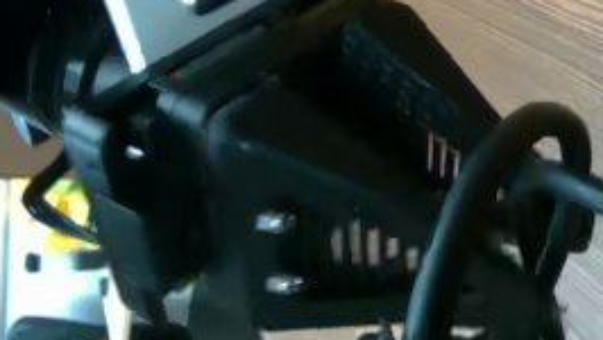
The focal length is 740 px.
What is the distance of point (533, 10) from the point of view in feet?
1.120

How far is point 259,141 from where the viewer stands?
0.161 meters

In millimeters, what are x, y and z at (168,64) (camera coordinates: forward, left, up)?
(180, 31, 25)

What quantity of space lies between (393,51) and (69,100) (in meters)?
0.093

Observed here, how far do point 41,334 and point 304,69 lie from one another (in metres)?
2.545

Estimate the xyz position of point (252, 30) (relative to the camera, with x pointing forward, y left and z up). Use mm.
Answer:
(190, 12, 36)

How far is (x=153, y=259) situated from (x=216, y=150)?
0.036m

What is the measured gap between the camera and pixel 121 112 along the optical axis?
6.79 inches

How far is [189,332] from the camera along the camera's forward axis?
2.676 metres

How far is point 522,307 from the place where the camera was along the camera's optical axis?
0.526 ft

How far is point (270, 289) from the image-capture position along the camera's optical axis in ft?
0.609

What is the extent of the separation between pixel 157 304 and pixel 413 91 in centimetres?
8.5

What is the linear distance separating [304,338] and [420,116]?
18.68 inches

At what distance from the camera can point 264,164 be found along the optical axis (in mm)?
163

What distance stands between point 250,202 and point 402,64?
0.168 feet

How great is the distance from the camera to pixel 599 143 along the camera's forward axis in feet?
0.982

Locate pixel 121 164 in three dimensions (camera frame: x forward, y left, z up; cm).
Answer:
(17.3, 3.9, 0.2)

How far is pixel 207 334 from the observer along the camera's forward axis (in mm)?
2819
